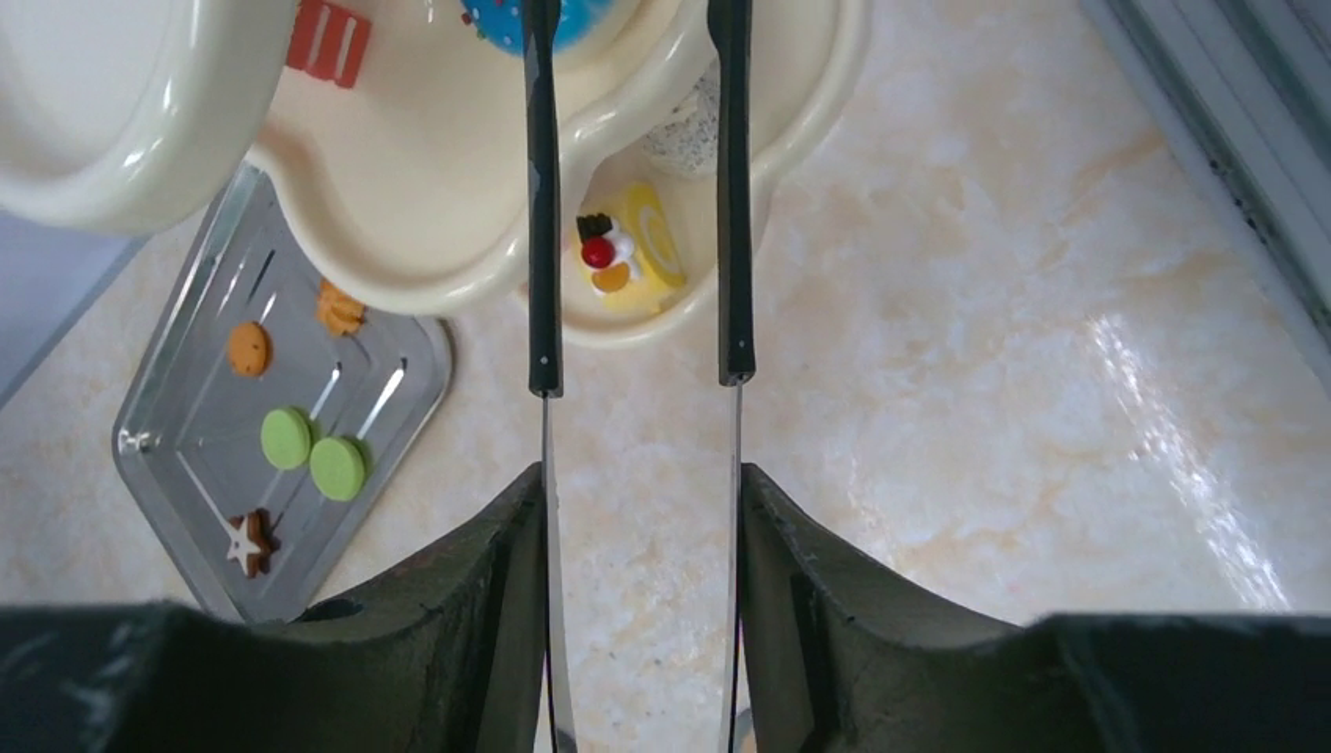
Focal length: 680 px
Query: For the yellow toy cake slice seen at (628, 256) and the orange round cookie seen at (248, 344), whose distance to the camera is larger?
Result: The orange round cookie
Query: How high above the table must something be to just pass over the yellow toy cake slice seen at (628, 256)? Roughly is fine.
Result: Approx. 64 mm
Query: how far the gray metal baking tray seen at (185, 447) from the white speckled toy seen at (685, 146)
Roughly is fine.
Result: Approx. 501 mm
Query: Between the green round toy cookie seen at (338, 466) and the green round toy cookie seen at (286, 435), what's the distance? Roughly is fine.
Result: Approx. 57 mm
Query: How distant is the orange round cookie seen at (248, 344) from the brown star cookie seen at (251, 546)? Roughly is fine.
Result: Approx. 153 mm
